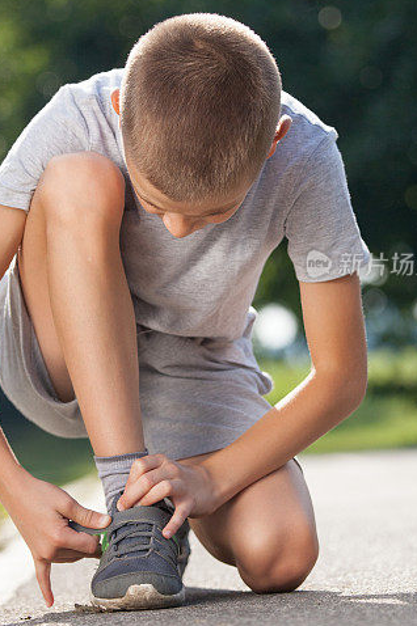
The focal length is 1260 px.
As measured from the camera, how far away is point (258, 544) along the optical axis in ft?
8.96

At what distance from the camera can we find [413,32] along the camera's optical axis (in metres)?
13.1

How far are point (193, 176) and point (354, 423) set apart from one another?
19.9 m

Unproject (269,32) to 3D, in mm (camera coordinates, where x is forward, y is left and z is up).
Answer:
(13766, -669, 3078)

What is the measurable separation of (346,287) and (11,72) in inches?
513

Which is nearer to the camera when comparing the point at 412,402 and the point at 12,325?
the point at 12,325

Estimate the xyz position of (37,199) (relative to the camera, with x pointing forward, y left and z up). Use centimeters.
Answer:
(263, 36, 24)

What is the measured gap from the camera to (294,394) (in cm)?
278

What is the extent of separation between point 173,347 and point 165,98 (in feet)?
3.22

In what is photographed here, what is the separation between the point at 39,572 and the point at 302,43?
1188cm

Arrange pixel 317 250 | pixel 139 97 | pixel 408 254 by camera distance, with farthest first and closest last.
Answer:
pixel 408 254 → pixel 317 250 → pixel 139 97

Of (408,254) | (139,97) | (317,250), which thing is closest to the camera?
(139,97)

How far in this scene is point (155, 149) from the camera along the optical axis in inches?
90.3

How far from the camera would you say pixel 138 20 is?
48.8 feet

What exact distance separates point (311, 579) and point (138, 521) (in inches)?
31.7

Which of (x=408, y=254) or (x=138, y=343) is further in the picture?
(x=408, y=254)

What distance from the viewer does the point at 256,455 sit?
2742mm

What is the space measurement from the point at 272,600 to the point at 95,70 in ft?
41.2

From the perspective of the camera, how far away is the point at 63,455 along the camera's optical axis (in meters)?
18.2

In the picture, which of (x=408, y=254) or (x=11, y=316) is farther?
(x=408, y=254)

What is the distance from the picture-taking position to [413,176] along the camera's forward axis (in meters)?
13.4

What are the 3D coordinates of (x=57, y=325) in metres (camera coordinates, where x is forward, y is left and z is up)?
(2.61, 0.31, -0.03)

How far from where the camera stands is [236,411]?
313 cm
